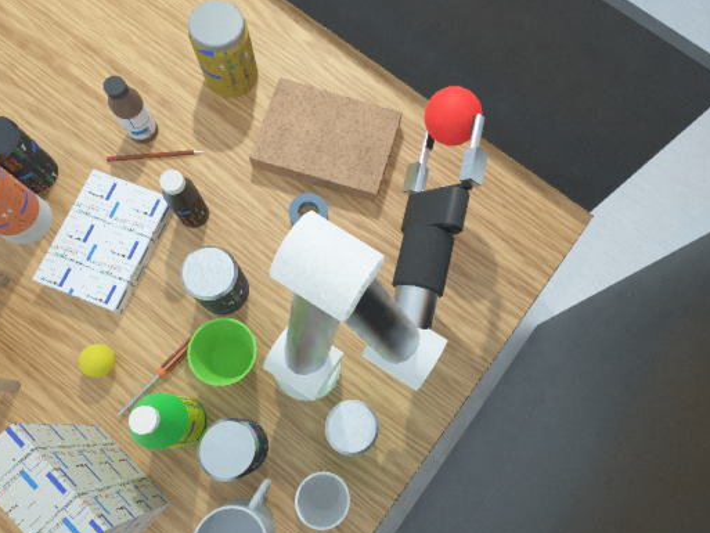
[request] I'd like the distance from the camera to the screwdriver at (161, 373).
[reply] 0.847m
[request] please estimate depth for the can at (14, 152)
[reply] 0.822m
[request] Estimate how far the screwdriver at (161, 373) lies from the can at (14, 152) in the physical scene.
[reply] 0.354m
